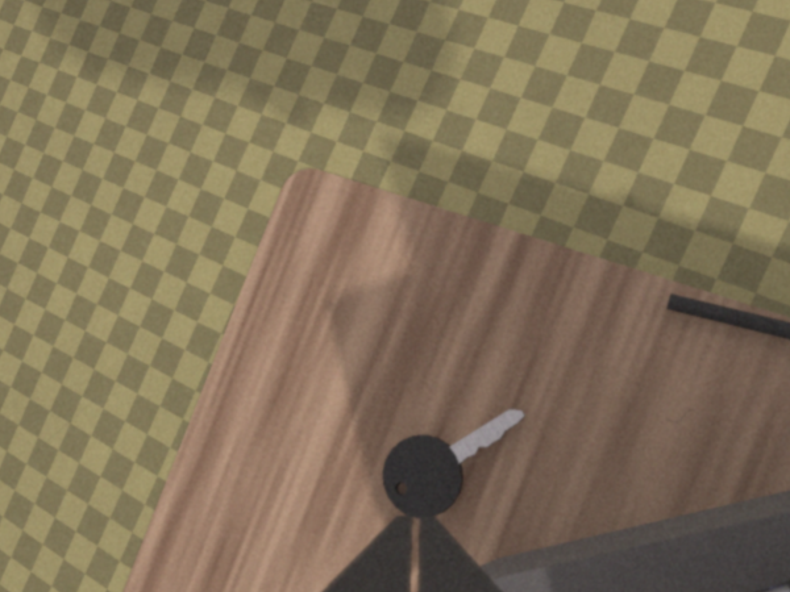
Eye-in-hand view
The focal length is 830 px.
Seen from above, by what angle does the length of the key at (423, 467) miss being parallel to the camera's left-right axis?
49 deg

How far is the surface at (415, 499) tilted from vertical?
90 deg

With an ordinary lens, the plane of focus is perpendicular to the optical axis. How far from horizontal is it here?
23 deg

